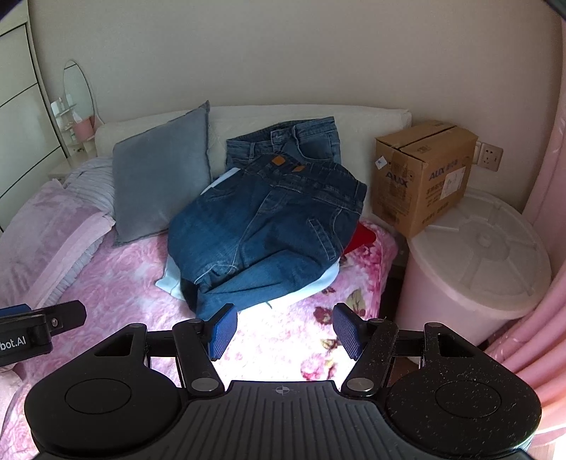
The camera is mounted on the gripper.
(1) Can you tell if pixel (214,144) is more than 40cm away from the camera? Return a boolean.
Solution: true
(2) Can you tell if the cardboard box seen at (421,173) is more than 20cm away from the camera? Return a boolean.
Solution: true
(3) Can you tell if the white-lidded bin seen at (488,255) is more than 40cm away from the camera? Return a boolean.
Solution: true
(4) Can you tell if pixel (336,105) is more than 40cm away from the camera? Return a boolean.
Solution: true
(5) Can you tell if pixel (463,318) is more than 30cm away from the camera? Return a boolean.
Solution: true
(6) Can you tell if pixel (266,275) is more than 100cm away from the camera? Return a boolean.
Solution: false
